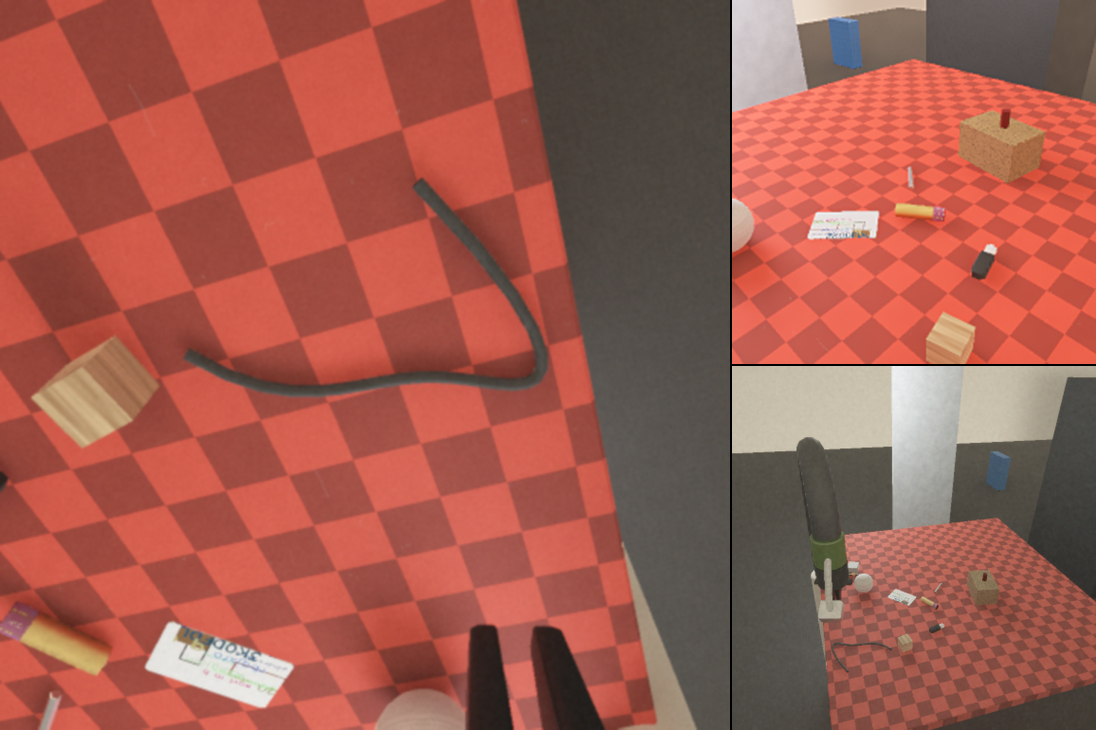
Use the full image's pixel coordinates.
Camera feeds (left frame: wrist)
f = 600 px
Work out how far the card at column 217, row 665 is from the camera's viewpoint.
About 40.7 centimetres.
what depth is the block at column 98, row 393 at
About 27.3 centimetres.
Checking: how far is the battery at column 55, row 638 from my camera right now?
About 38.4 centimetres.
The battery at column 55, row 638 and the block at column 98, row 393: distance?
About 20.4 centimetres.
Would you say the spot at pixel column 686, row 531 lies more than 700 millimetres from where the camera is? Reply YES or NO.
YES.
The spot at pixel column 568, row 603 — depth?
About 35.6 centimetres.
